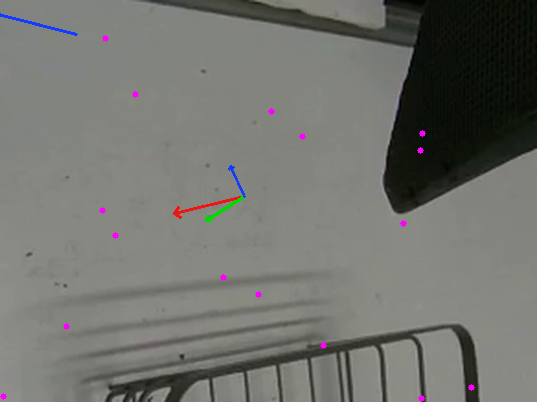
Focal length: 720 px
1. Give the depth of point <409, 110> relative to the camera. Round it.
6 inches.
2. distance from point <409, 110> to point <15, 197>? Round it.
12 inches.
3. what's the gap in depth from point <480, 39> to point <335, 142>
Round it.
19 inches.
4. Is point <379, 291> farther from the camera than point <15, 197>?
Yes.
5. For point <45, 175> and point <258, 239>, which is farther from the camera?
Point <258, 239>.
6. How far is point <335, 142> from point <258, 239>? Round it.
5 inches.
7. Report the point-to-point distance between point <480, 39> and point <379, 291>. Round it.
20 inches.
